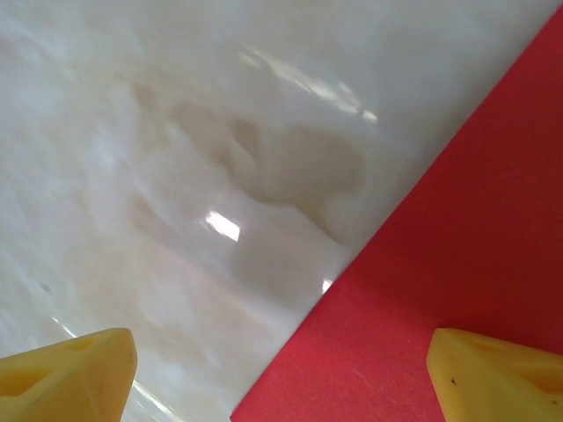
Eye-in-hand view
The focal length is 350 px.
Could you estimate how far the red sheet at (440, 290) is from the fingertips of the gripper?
0.043 m
